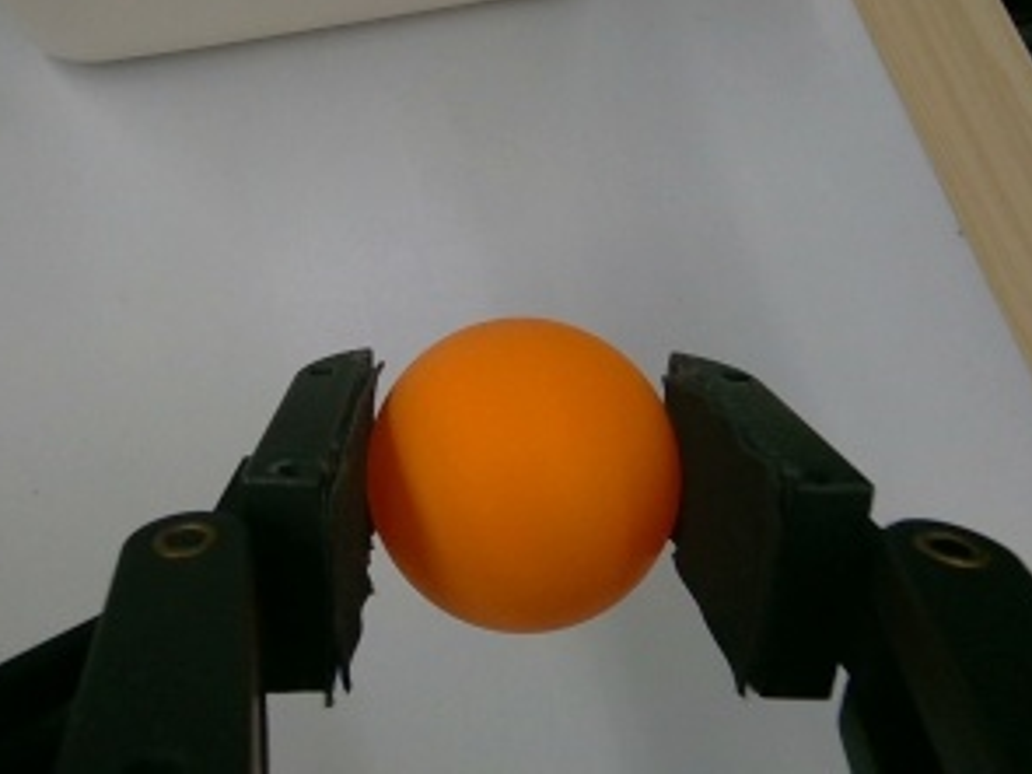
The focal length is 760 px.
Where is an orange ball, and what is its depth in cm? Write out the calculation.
Pixel: (522, 467)
Edge pixels: (522, 320), (522, 632)
Apparent size = 632 - 320 = 312 px
True size ≈ 3.7 cm
Depth = focal length · true size / apparent size = 760 · 3.7 / 312 = 9.0 cm
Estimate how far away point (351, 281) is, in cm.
28.3
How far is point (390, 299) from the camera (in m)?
0.282
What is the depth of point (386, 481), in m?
0.090
